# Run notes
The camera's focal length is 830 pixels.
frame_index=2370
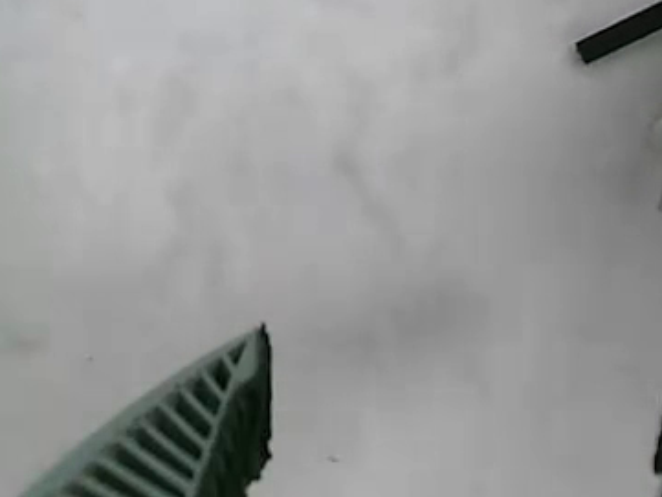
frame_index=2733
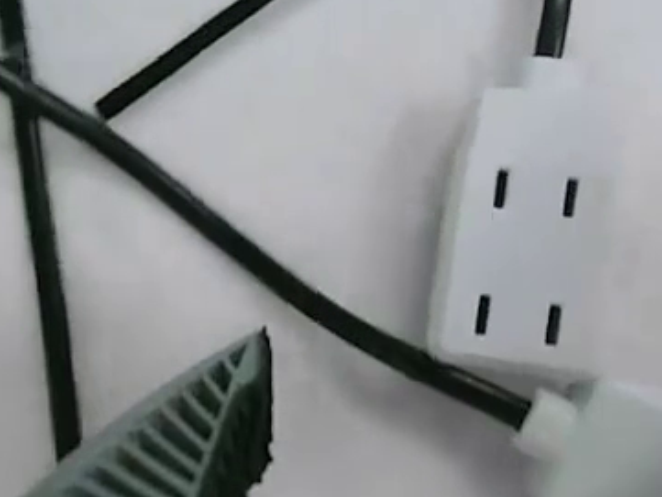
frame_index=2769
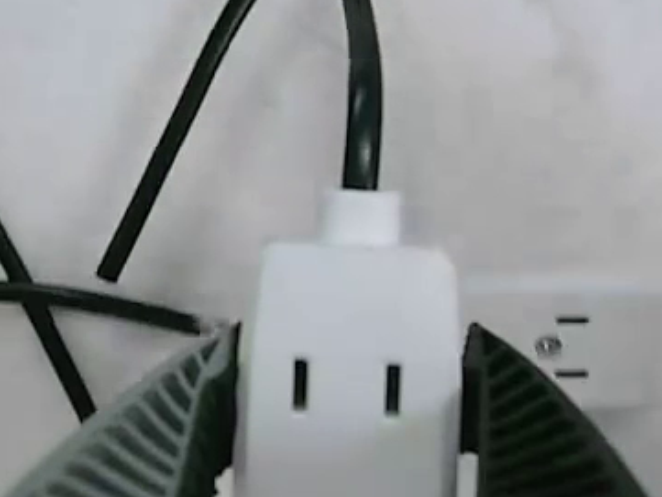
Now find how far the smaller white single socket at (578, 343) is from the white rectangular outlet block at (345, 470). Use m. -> 0.089 m.
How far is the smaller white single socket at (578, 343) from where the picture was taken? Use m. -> 0.185 m.
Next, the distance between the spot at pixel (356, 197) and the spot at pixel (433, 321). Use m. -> 0.021 m.
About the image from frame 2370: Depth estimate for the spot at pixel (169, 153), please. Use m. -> 0.165 m.
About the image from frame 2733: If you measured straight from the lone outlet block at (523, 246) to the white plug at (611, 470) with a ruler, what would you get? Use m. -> 0.041 m.
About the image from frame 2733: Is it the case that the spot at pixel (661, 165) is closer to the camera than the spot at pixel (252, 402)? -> No.
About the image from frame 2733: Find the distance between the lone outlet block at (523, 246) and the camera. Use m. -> 0.140 m.
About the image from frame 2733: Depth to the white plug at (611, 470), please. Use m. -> 0.146 m.
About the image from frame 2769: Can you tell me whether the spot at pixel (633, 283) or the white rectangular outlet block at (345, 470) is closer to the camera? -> The white rectangular outlet block at (345, 470).
